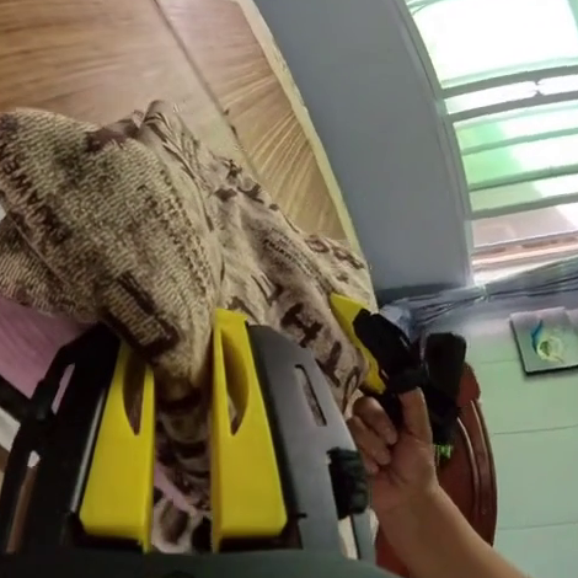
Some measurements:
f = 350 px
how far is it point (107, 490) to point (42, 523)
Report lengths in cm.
roughly 1.6 cm
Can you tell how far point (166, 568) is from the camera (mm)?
roughly 42 mm
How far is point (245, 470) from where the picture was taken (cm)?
roughly 6.9 cm
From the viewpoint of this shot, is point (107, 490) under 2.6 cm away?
no
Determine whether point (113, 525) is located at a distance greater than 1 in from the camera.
yes
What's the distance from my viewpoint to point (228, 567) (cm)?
roughly 4.5 cm
